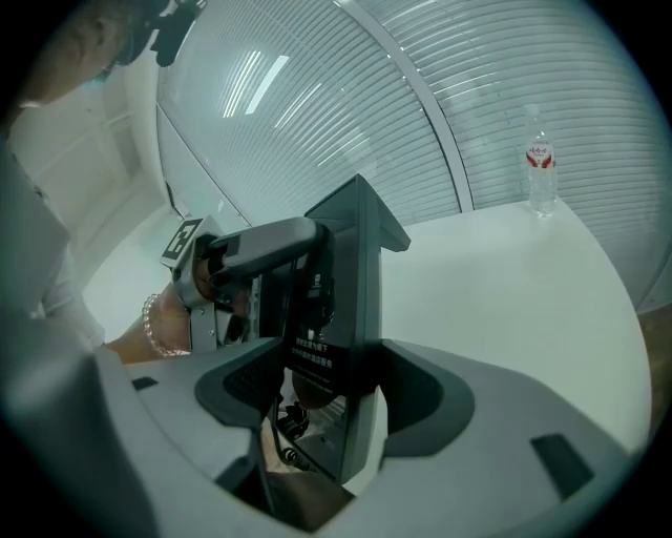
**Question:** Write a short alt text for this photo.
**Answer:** Fisheye view of gripper jaws around a dark, glossy device beside a white table in a room with blinds.

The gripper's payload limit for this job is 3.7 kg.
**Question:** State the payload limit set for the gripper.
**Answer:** The payload limit is 3.7 kg.

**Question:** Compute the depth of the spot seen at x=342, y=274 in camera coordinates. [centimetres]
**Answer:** 10.7 cm

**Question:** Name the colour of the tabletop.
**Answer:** The tabletop is white.

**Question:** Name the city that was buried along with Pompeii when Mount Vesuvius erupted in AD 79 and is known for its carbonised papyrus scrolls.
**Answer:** That city was Herculaneum.

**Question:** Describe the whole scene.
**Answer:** A wide fisheye view shows gripper jaws around a dark device with a glossy face and printed white text. A person wearing a bracelet is on the left, with part of their face visible at the top. A clear bottle stands on a white table to the right, with horizontal blinds behind it.

